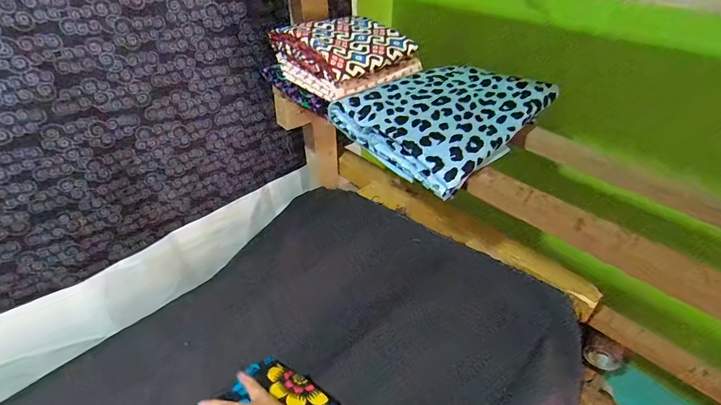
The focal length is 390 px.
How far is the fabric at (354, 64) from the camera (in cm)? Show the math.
Endpoints: (280, 70), (414, 41)
True size ≈ 21.3 cm
Size in the image = √((414 - 280)² + (70 - 41)²) = 137 px
Distance from the camera = focal length · true size / size in the image = 390 · 21.3 / 137 = 60.6 cm
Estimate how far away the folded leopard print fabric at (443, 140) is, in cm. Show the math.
Endpoints: (329, 104), (551, 103)
True size ≈ 31.3 cm
Size in the image = √((551 - 329)² + (104 - 103)²) = 222 px
Distance from the camera = focal length · true size / size in the image = 390 · 31.3 / 222 = 55.0 cm
